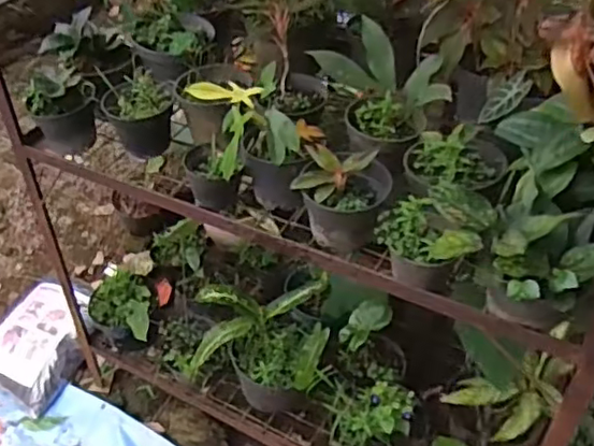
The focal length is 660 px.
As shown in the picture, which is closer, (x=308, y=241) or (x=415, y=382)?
(x=308, y=241)

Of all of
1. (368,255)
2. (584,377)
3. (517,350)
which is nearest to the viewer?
(584,377)

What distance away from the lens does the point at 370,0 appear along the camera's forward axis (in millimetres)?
1279

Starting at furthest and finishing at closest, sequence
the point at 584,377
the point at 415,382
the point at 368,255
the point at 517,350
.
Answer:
the point at 415,382 > the point at 517,350 > the point at 368,255 > the point at 584,377

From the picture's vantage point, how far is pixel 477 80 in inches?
47.53

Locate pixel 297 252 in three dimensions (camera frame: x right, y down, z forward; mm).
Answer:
(-2, 43, 975)

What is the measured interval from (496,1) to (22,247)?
173.8cm

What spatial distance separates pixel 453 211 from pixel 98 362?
3.941 ft

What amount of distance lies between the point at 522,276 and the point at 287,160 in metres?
0.36

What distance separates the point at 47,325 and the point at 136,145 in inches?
35.11

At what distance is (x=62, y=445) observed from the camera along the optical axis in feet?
5.30

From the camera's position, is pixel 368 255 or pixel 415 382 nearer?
pixel 368 255

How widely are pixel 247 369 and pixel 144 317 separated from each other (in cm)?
25.1

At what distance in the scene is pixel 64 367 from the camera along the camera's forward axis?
5.702ft

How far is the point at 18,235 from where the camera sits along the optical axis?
2.25 meters

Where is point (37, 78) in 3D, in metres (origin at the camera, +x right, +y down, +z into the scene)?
(-0.462, -0.257, 1.125)

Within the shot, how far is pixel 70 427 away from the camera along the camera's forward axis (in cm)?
165.6

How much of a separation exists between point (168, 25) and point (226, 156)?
45.8cm

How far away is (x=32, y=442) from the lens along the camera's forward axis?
161.6 centimetres

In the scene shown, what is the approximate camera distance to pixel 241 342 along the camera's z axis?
4.629ft

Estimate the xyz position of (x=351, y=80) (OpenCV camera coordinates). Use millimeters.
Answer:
(82, -222, 1046)

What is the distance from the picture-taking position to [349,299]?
1470 mm

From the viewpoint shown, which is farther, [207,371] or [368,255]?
[207,371]
